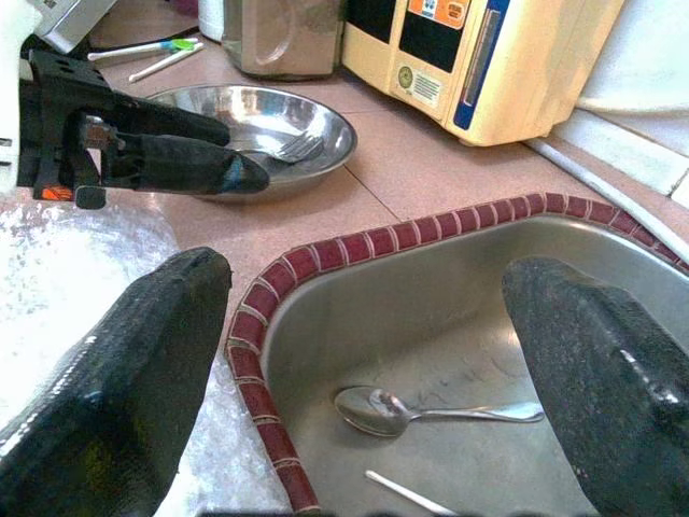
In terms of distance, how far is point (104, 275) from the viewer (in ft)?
0.56

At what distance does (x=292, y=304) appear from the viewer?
243 millimetres

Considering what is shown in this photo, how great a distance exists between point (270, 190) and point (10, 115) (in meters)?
0.15

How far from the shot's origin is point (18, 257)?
0.18 metres

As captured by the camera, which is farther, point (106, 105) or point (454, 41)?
point (454, 41)

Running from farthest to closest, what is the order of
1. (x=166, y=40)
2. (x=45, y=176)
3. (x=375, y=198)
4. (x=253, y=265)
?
(x=166, y=40), (x=375, y=198), (x=253, y=265), (x=45, y=176)

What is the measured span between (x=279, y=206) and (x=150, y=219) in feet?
0.32

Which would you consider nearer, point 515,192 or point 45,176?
point 45,176

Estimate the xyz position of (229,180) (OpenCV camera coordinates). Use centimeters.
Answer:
(-6.1, -3.8, 23.1)

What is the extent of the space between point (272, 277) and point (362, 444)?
6.55 inches

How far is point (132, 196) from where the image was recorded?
218mm

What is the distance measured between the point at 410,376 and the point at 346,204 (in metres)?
0.17

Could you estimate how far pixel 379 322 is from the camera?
12.55 inches

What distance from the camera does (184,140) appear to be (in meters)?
0.21

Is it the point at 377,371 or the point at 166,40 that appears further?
the point at 166,40

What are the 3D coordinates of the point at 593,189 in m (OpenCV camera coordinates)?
(0.219, -0.054, 0.369)

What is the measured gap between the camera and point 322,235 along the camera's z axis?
277 mm

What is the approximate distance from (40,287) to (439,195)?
264 mm

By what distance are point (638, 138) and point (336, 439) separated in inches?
15.00

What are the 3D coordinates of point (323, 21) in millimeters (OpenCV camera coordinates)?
(-21, -241, 445)

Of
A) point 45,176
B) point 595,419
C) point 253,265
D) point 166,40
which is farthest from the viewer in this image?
point 166,40

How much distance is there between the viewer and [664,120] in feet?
1.22

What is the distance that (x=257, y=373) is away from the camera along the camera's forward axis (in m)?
0.19
